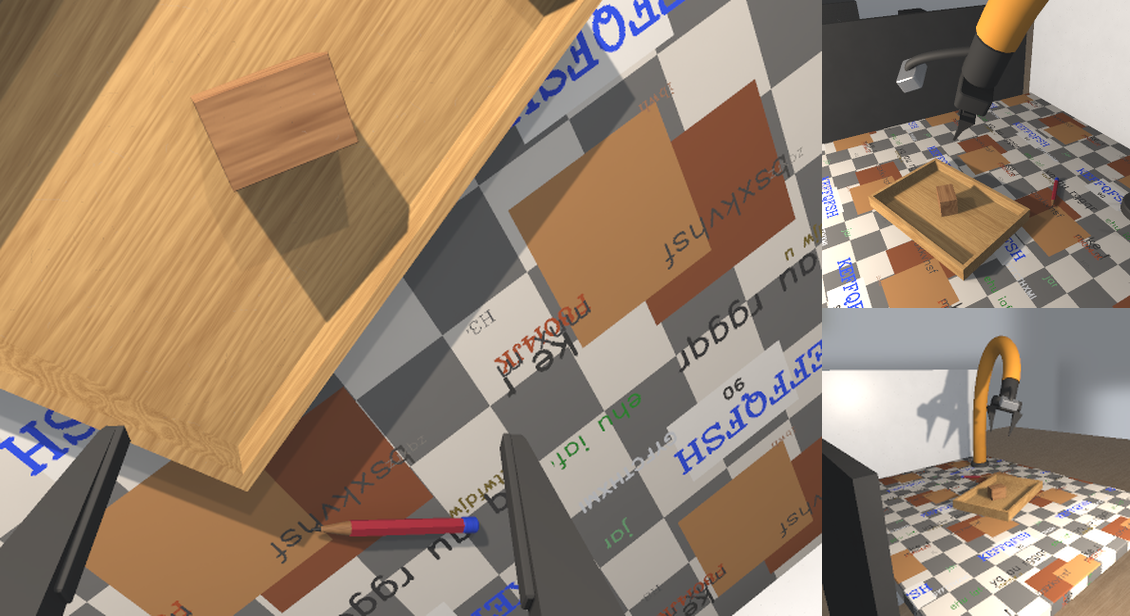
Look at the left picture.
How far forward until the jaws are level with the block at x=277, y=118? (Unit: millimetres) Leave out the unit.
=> 168
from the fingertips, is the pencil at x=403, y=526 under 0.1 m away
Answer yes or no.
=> no
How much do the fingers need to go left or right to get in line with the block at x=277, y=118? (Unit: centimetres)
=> left 3.3
